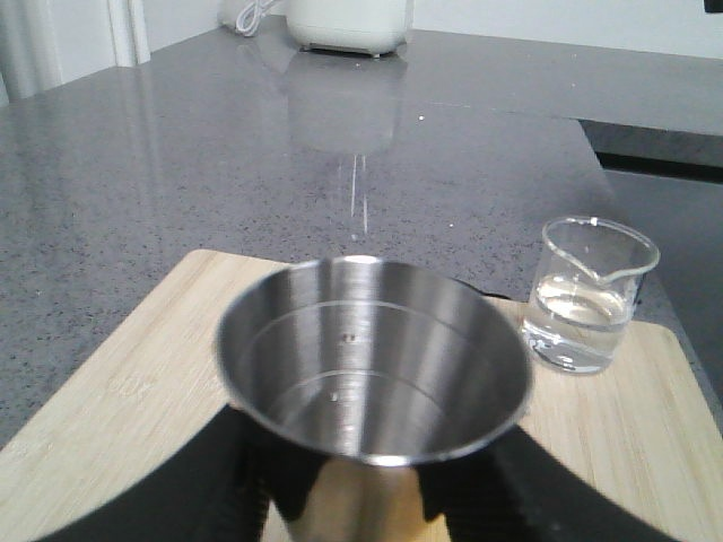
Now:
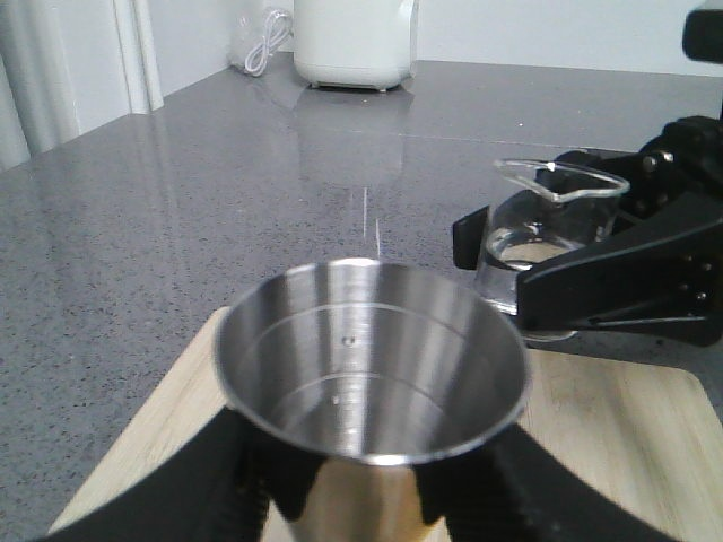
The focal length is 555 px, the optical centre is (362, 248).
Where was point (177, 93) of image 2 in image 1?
[166, 49]
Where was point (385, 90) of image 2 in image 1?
[379, 56]
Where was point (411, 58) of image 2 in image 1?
[406, 23]
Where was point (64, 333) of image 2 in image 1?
[33, 270]
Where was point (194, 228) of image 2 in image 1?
[174, 177]
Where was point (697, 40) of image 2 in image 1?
moved
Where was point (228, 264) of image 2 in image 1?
[207, 212]
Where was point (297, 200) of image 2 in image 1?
[282, 155]
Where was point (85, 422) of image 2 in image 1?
[48, 355]
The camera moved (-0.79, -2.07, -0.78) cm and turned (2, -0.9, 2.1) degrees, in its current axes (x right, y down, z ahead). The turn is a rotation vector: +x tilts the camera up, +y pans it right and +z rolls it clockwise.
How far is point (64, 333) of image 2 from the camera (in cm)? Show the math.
In image 1: (33, 270)
Lens distortion: small
Corrected for the turn = (33, 270) rotated by (-2, 0.9, -2.1) degrees = (45, 301)
Disparity in y = 301 - 333 = -32 px
Pixels from centre = 301 - 248 = 53 px
Depth = (focal length * move down - pixels from centre * move ahead) / disparity = (555 * (-2.07) - 53 * (-0.78)) / (-32) = (-1148.85 - (-41.34)) / (-32) = -1107.51 / (-32) = 34.6 cm
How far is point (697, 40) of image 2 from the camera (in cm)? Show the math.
In image 1: it moved, so can't triangulate
Estimated depth ≈ 22.1 cm
